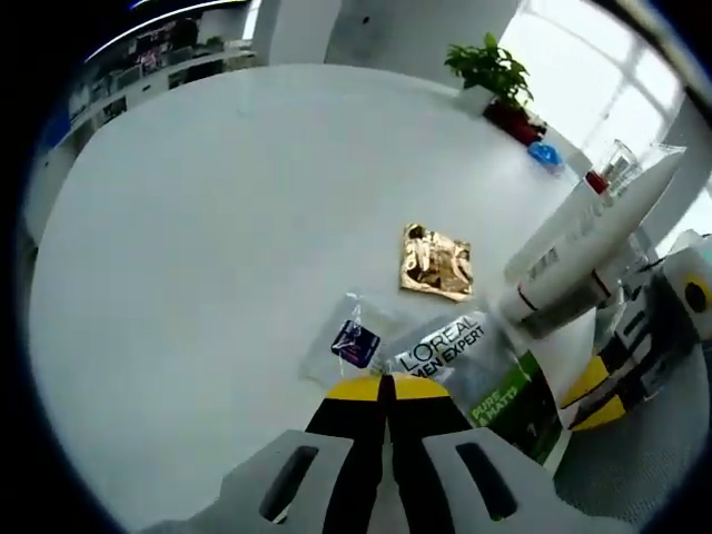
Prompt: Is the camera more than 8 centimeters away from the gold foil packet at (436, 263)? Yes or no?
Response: Yes

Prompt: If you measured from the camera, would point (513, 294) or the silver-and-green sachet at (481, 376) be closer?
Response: Of point (513, 294) and the silver-and-green sachet at (481, 376), the lower depth value goes to the silver-and-green sachet at (481, 376).

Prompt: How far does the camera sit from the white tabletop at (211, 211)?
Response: From where the picture was taken, the white tabletop at (211, 211) is about 15.0 centimeters away.

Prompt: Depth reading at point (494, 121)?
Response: Relative to the camera, point (494, 121) sits at a depth of 76.6 centimeters.

